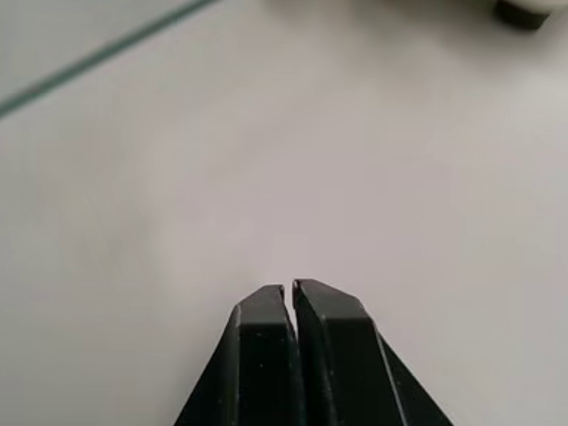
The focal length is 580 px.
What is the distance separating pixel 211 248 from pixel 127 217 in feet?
0.071

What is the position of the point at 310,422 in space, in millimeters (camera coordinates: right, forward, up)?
(3, 65, -24)

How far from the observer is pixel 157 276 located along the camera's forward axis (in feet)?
0.412

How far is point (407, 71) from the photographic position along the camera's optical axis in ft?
0.613

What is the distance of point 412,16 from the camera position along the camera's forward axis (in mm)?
206

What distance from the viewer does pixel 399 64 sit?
0.621 feet

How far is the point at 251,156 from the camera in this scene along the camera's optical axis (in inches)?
6.04

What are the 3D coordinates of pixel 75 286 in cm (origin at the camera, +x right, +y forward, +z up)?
(-4.4, 12.2, -1.6)

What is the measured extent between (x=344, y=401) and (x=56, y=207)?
0.316ft

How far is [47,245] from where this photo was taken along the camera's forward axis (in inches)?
5.06

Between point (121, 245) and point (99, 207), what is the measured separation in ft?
0.042

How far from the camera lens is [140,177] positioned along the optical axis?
0.144m

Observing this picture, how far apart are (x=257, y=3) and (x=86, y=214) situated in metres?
0.102

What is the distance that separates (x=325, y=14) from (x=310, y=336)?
0.499 feet

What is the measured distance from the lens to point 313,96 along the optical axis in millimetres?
174

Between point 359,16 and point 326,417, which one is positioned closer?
point 326,417

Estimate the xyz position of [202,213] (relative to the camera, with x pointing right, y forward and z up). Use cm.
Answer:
(-1.9, 13.9, 0.0)

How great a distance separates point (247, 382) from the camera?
0.213 ft
